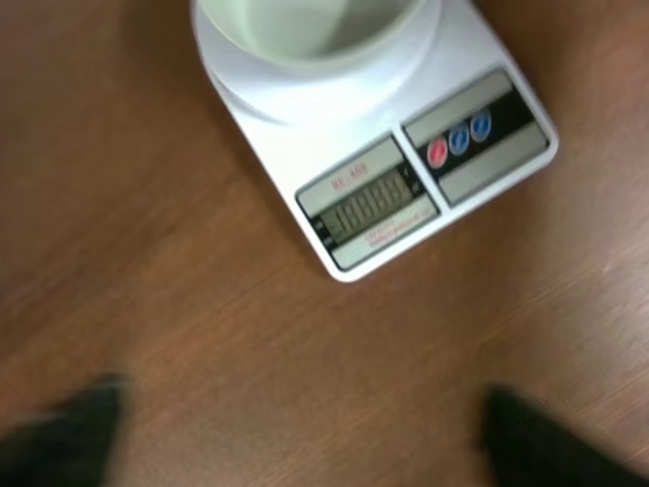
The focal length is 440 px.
Give me the depth of point (x=603, y=107).
26.8 cm
Give me the depth of point (x=515, y=447).
8.5 cm
Give me the depth of point (x=88, y=19).
30.7 cm
Give me the depth of point (x=369, y=65).
23.9 cm
Give me the depth of point (x=488, y=30).
25.6 cm
Give me the depth of point (x=532, y=150).
25.4 cm
